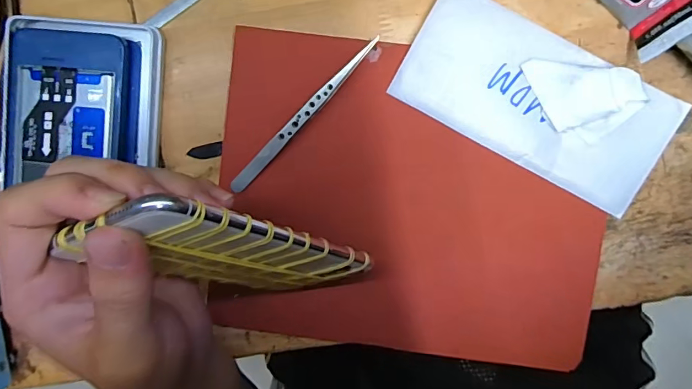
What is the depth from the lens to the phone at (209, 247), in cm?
21.2
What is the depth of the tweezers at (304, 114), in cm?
27.9
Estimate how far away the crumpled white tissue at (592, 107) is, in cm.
26.8
